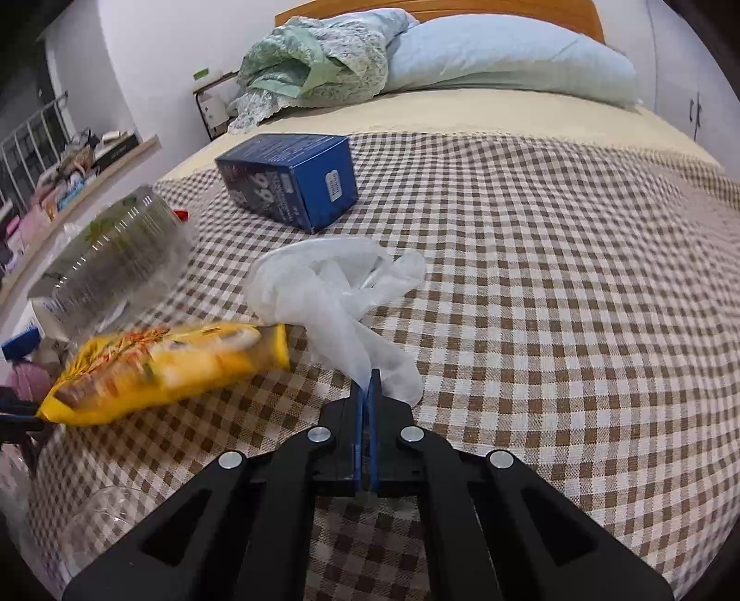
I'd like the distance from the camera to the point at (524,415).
Approx. 0.094 metres
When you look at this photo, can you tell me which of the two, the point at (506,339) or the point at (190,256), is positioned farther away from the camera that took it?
The point at (190,256)
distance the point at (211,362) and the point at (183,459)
Approx. 0.064 metres
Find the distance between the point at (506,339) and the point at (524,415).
Approx. 0.038 metres
